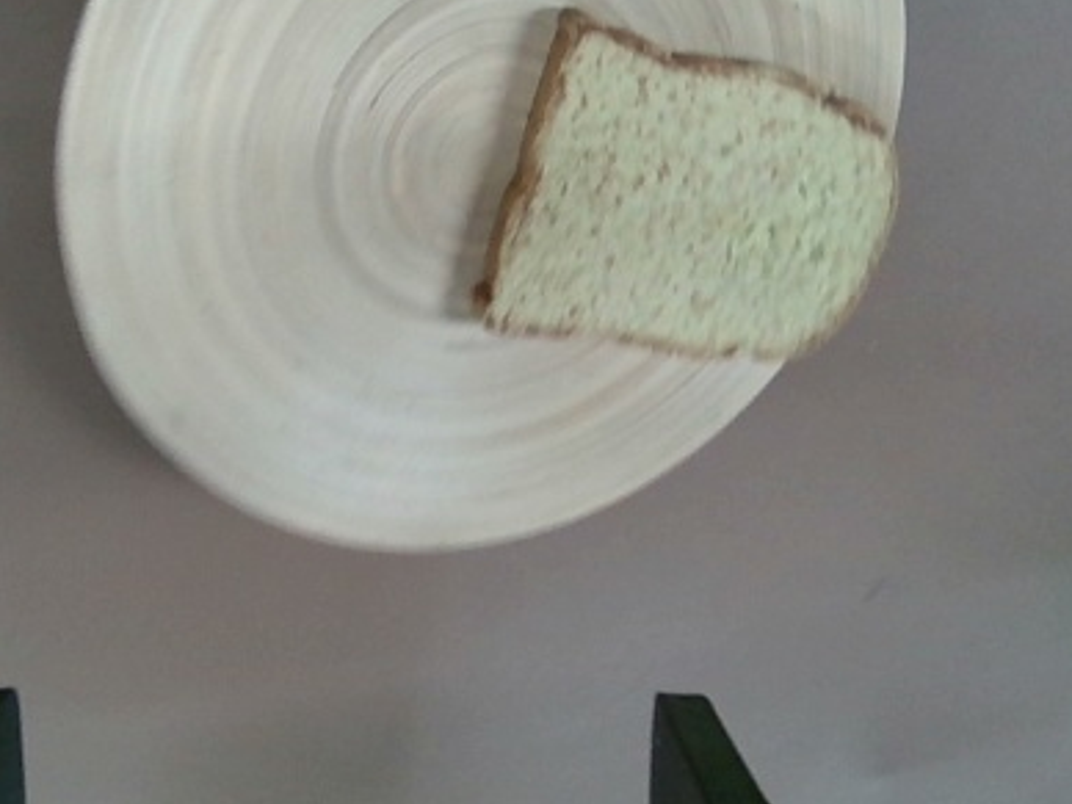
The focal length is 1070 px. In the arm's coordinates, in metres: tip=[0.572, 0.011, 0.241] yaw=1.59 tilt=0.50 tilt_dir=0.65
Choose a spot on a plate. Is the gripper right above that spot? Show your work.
Plate: at (316, 175)
Going straight down, the gripper lands at: (160, 247)
Error right in the picture ≈ 0.056 m
Error up in the picture ≈ 0.014 m
Picture right, in the arm's axes = (cos(yaw), sin(yaw)) = (cos(1.59), sin(1.59)) = (-0.019, 1.000)
Picture up, in the arm's axes = (-sin(yaw), cos(yaw)) = (-1.000, -0.019)
Move = error right · picture right + error up · picture up = 0.056 · (-0.019, 1.000) + 0.014 · (-1.000, -0.019) = (-0.015, 0.056) m
Goal = tip + move = (0.572, 0.011) + (-0.015, 0.056) = (0.557, 0.067) m
Length of the move = √((-0.015)² + 0.056²) = 0.058 m
Lined up (within 0.02 m)? 0.058 ≥ 0.02, so no
